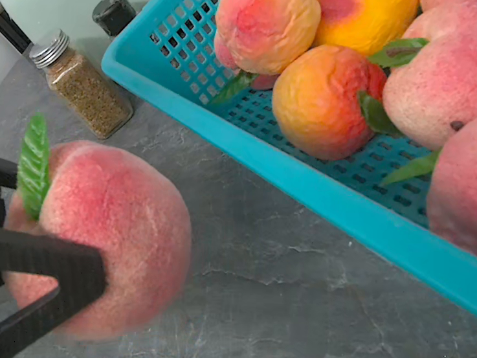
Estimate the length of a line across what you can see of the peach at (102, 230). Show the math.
Real span ≈ 7.0 cm
Opposite edges: (59, 146), (150, 320)
Span in pixels = √((150 − 59)² + (320 − 146)²) = 196 px
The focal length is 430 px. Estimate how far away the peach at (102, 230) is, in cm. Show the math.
Depth = focal length × real span ÷ span in pixels = 430 × 7.0 ÷ 196 = 15.4 cm
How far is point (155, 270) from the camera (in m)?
0.155
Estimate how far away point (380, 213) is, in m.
0.141
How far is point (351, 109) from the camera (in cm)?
25.0
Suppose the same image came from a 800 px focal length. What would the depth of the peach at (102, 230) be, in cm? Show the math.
Depth = focal length × real span ÷ span in pixels = 800 × 7.0 ÷ 196 = 28.6 cm
